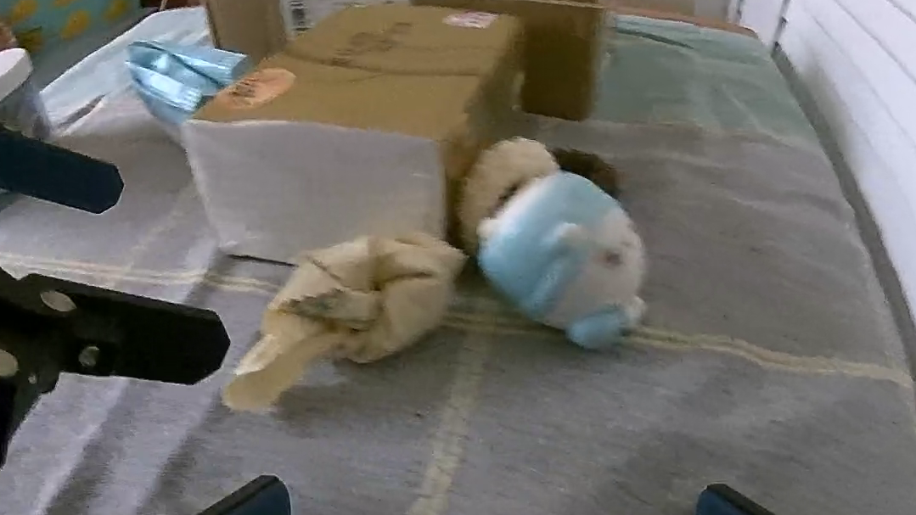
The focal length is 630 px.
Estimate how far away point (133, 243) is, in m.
0.237
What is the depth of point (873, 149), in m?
0.271
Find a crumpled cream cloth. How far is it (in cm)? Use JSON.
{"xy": [356, 302], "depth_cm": 17.6}
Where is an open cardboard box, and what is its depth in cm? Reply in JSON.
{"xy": [569, 56], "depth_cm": 27.5}
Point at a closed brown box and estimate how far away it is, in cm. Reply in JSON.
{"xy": [348, 141], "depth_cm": 18.1}
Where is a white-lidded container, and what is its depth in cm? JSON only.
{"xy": [4, 86], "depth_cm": 24.0}
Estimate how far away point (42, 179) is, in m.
0.164
